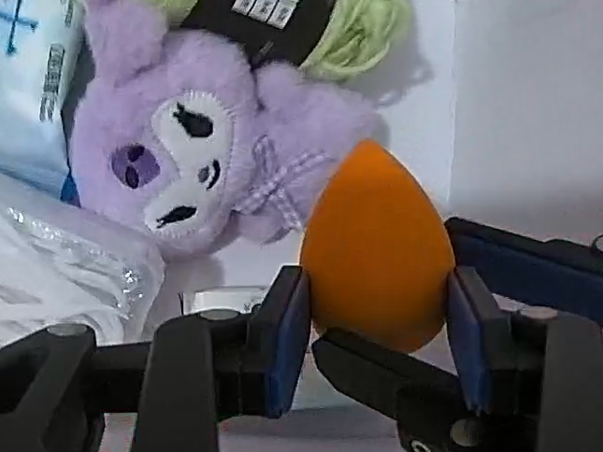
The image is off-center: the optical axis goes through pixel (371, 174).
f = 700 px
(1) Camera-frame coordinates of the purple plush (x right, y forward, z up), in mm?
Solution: (-56, 204, -4)
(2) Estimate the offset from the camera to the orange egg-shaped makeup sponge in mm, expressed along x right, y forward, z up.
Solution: (1, 157, -29)
